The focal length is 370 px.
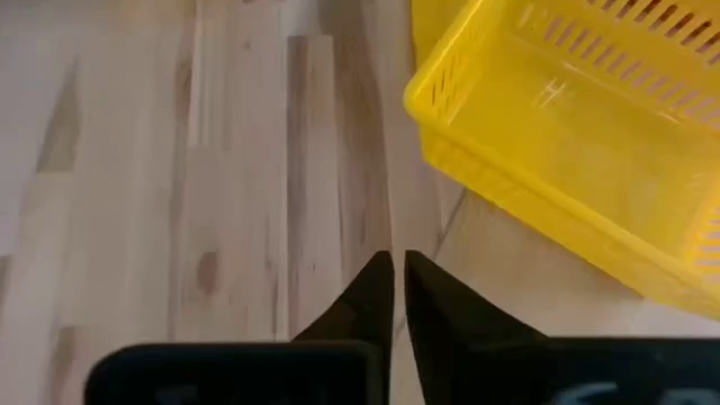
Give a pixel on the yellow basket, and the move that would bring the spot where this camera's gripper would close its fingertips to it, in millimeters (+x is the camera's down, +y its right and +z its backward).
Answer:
(585, 169), offset (-51, 182, -217)

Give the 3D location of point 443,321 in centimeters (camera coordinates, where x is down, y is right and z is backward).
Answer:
(2.1, 1.3, -6.7)

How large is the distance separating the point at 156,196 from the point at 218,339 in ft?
0.435

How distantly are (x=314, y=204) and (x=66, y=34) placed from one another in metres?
0.291

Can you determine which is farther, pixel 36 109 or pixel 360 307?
pixel 36 109

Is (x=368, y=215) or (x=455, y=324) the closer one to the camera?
(x=455, y=324)

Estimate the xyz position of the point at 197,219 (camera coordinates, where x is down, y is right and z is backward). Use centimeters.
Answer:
(1.2, -14.7, -30.9)

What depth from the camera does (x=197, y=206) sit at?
0.312m

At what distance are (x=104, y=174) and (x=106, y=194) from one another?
18 mm

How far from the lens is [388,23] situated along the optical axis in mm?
362

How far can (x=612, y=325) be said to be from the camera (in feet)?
1.002

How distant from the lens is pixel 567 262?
31.6 centimetres

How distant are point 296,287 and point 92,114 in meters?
0.243

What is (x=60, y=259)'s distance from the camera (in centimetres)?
29.6

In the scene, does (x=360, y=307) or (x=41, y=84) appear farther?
(x=41, y=84)

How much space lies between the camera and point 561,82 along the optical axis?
1.126ft

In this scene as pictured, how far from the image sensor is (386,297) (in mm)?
74

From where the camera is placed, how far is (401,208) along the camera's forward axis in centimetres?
32.0
